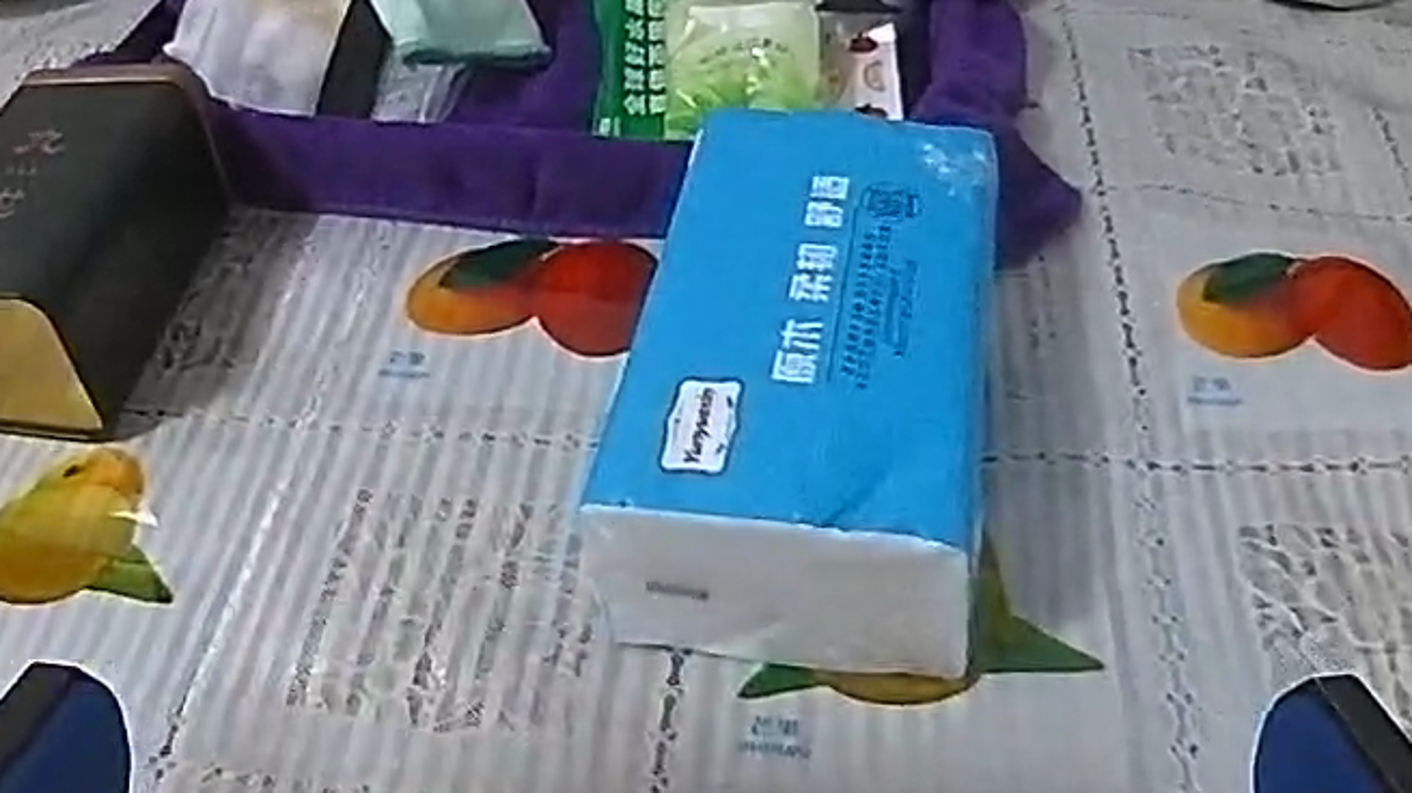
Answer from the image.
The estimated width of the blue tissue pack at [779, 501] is 3.4 inches.
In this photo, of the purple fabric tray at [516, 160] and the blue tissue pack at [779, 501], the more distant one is the purple fabric tray.
